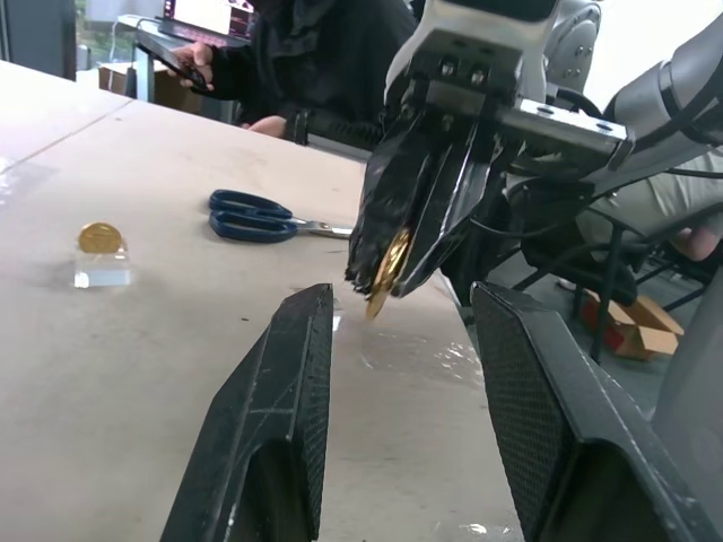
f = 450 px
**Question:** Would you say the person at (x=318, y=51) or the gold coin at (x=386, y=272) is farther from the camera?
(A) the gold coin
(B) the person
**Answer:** (B) the person

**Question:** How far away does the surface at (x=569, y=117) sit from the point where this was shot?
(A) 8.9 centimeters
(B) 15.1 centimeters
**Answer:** (B) 15.1 centimeters

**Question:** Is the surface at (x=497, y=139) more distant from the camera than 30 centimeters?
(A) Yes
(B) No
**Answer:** (B) No

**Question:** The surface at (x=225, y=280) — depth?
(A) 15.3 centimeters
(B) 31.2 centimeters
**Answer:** (B) 31.2 centimeters

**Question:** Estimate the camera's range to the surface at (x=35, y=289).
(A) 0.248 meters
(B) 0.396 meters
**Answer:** (A) 0.248 meters

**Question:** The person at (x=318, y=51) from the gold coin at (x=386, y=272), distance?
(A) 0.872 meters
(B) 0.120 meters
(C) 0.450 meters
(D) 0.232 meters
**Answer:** (A) 0.872 meters

